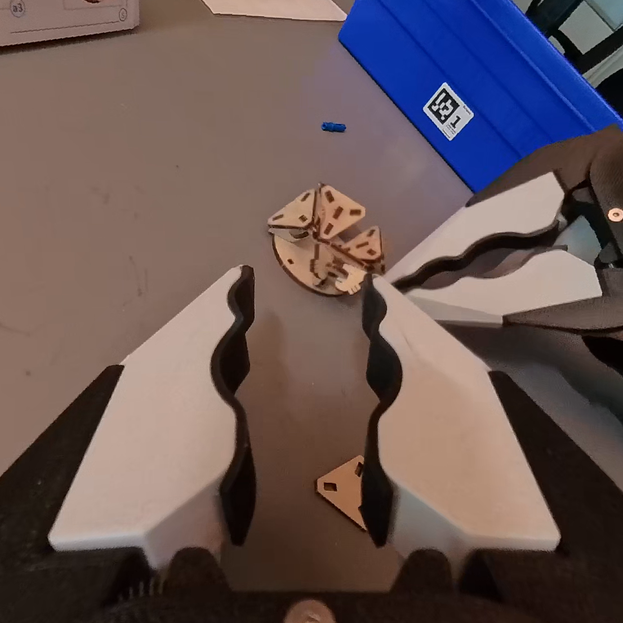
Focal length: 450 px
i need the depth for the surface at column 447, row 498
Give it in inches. It's 2.7 inches away.
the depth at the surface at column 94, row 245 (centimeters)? It's roughly 18.2 centimeters from the lens.
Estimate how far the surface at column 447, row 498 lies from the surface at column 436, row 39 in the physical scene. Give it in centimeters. approx 42.4 centimeters
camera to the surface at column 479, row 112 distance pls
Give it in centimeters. It's 39.6 centimeters away.
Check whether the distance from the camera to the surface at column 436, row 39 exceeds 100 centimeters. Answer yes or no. No.
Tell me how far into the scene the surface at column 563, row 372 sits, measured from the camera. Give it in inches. Somewhere near 13.3 inches.
